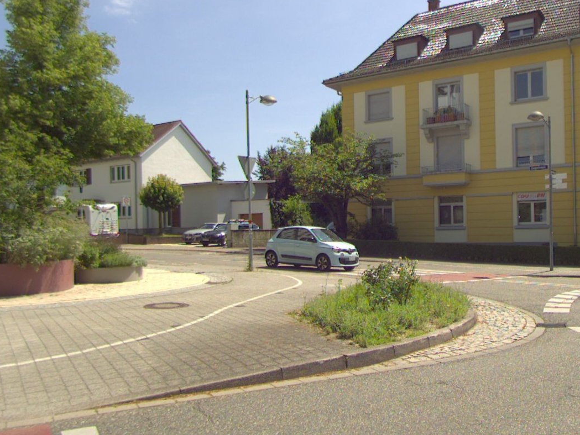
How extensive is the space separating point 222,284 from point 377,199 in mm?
23237

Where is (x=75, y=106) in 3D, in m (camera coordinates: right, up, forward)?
(-10.85, 5.41, 29.41)

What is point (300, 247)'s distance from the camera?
19472mm

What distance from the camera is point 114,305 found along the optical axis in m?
9.47

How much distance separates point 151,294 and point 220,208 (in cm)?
3284

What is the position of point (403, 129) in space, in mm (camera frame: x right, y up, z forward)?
(6950, 5133, 32606)

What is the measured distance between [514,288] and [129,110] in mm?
20657

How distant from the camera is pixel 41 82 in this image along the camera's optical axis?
2634cm

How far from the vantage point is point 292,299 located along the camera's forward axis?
10166 millimetres

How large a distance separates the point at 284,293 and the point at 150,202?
1213 inches

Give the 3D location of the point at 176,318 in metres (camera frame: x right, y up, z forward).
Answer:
(-1.62, -1.41, 8.11)

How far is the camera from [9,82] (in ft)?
83.7

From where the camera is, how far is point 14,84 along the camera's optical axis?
1006 inches

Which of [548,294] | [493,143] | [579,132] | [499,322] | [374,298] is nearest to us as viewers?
[374,298]

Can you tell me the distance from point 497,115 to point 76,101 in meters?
22.2

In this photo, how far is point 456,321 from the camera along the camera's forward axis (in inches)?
317

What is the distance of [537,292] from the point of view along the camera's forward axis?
1248 centimetres

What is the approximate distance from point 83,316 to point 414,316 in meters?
4.89

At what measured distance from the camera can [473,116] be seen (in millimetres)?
29992

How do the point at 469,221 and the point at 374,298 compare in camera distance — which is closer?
the point at 374,298

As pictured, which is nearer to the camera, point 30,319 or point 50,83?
point 30,319

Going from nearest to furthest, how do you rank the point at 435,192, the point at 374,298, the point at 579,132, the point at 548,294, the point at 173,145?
the point at 374,298
the point at 548,294
the point at 579,132
the point at 435,192
the point at 173,145

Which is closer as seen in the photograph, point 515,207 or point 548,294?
point 548,294
